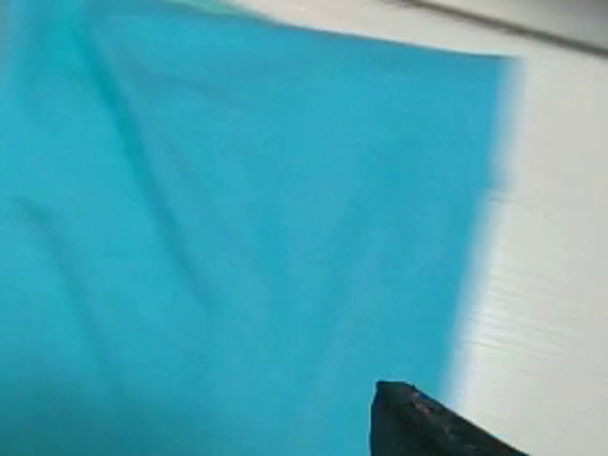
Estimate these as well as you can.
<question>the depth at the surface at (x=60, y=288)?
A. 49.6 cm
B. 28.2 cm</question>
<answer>B</answer>
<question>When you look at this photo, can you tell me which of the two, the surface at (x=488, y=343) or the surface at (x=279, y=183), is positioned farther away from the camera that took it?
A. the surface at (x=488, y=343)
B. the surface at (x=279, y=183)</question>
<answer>A</answer>
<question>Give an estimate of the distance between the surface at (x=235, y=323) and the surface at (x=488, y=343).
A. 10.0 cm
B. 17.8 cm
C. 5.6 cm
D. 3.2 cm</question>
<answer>B</answer>
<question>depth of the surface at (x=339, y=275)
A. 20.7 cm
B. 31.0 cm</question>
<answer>B</answer>
